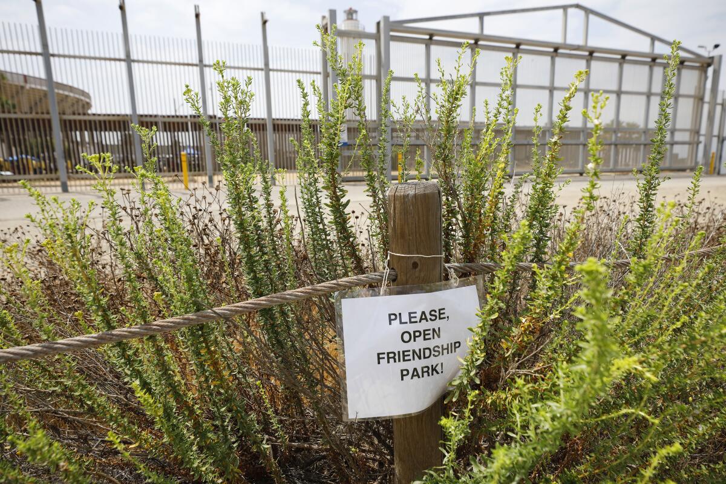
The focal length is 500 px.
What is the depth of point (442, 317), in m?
0.961
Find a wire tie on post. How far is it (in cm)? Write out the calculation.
Position in the image: (421, 255)
Opposite edges: (385, 268), (452, 270)
Size in the image = sqrt((452 - 385)**2 + (270 - 268)**2) = 67 px
Physical size ~ 13.2 cm
Depth = focal length * physical size / size in the image = 500 * 13.2 / 67 = 98.5 cm
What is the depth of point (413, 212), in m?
0.956
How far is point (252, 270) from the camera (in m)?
1.011
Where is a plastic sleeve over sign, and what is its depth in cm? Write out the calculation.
Position in the image: (402, 345)
Opposite edges: (342, 402), (480, 276)
Size in the image = sqrt((480 - 342)**2 + (402 - 276)**2) = 187 px
Physical size ~ 35.9 cm
Depth = focal length * physical size / size in the image = 500 * 35.9 / 187 = 96.0 cm
